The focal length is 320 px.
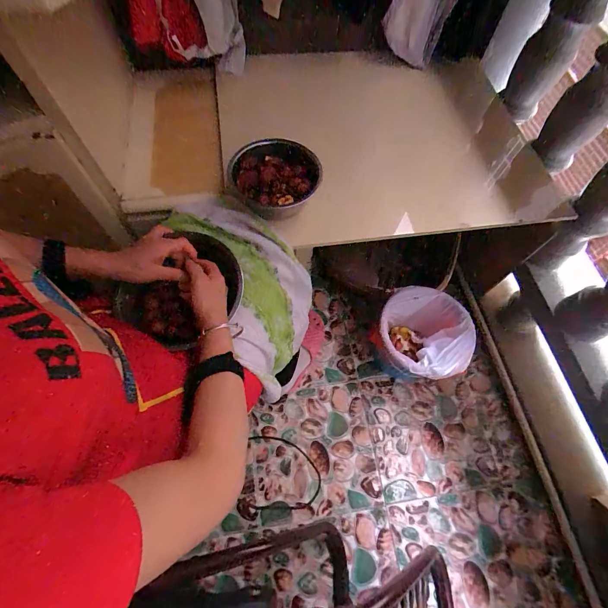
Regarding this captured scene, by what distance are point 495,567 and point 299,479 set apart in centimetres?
47.7

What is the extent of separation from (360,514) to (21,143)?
37.63 inches

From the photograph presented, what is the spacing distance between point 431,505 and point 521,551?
21.5 cm

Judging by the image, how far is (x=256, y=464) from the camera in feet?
2.622

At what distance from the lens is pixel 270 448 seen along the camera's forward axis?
0.818 m

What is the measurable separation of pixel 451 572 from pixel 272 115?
1203mm

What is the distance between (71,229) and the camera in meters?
0.576

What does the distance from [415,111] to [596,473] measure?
3.837ft

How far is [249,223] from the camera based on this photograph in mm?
573

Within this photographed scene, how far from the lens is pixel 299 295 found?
0.637m

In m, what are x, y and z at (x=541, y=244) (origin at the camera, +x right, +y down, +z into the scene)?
(0.601, -0.151, 0.819)

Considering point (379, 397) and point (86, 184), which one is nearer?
point (86, 184)

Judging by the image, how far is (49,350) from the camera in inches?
8.35

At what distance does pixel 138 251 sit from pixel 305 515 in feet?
2.267

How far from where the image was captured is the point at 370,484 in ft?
2.598

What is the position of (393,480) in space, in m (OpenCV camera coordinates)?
(0.219, 0.433, 0.795)

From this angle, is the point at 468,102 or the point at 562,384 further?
the point at 468,102

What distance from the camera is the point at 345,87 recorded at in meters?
0.926

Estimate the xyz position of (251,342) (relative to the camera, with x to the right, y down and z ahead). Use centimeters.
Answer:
(-8.3, 6.1, 51.8)

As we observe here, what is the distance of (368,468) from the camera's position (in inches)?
31.69

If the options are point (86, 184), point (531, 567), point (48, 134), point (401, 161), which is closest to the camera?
point (48, 134)

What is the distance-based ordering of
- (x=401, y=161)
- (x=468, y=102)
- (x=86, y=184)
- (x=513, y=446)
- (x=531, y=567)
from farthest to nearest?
(x=401, y=161), (x=468, y=102), (x=513, y=446), (x=531, y=567), (x=86, y=184)
